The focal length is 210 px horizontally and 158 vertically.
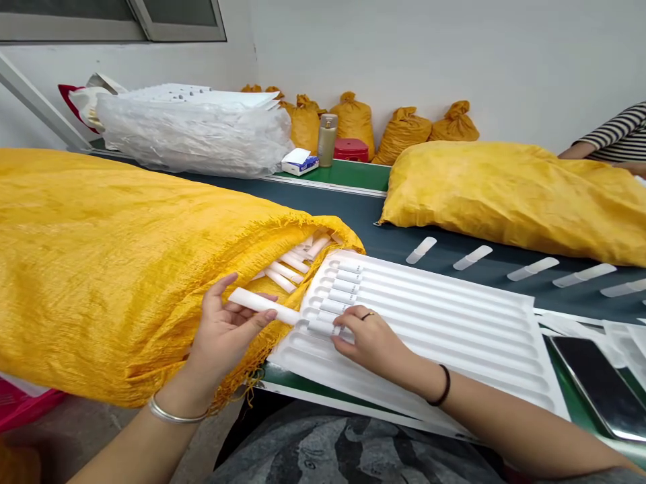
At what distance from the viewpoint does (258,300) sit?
0.833 feet

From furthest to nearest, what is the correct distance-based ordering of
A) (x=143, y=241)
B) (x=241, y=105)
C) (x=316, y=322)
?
(x=241, y=105) → (x=143, y=241) → (x=316, y=322)

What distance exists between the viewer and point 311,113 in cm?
165.1

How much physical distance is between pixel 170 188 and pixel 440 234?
732mm

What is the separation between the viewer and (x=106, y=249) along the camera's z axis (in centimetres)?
37.3

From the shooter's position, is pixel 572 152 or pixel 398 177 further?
pixel 572 152

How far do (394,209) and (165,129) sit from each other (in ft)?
2.21

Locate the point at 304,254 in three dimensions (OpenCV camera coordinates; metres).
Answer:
(-0.042, 0.037, 0.471)

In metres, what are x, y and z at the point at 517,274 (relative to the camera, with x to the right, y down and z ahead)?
(0.453, 0.102, 0.501)

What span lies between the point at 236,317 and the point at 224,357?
60 mm

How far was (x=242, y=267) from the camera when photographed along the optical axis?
15.19 inches

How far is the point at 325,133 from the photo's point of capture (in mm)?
724

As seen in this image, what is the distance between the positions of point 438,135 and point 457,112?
0.844 ft

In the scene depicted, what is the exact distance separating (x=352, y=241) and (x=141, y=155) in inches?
30.45

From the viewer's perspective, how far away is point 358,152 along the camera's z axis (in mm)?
1615

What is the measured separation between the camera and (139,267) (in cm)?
37.6

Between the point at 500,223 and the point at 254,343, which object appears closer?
the point at 254,343

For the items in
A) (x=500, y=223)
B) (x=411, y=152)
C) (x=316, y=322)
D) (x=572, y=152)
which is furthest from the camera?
(x=572, y=152)

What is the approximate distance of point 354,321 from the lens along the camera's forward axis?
30.3 cm

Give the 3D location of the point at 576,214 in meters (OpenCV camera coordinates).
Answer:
(0.572, -0.082, 0.486)

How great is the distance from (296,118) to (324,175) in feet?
3.99

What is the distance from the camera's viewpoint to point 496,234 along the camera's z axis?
0.54 m

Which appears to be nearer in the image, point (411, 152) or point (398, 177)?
point (398, 177)
